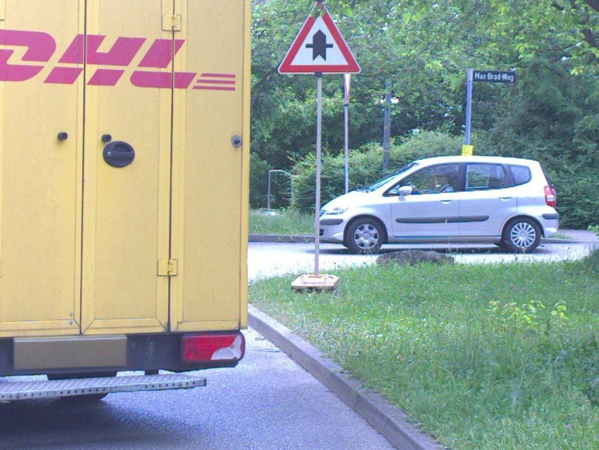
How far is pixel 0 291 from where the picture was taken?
938cm

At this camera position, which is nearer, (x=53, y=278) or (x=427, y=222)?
(x=53, y=278)

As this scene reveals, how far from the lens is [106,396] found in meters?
9.55

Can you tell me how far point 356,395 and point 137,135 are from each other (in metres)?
2.78

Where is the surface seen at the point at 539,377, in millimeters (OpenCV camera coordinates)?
(1451, 914, 11512)

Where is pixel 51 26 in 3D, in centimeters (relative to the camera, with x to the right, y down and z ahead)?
(-125, -100, 951)

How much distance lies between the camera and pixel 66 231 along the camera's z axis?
9.59m

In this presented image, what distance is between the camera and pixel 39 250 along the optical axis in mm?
9525

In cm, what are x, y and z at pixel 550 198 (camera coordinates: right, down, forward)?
(388, -41, 2945)

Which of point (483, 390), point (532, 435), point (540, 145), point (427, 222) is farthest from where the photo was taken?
point (540, 145)

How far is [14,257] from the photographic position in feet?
31.1

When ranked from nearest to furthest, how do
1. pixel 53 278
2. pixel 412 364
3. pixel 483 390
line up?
pixel 53 278
pixel 483 390
pixel 412 364

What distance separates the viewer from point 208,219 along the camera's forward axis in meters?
10.0

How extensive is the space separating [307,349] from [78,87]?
196 inches

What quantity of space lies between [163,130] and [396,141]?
113 ft

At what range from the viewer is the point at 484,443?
923cm

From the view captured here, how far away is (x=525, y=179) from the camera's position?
30.8 meters

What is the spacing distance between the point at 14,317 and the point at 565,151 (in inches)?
1097

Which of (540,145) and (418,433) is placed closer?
(418,433)

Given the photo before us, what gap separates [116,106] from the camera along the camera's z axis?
970 cm

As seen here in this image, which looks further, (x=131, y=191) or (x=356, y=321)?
(x=356, y=321)

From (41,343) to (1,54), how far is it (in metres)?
1.45

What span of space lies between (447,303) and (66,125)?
9334 mm
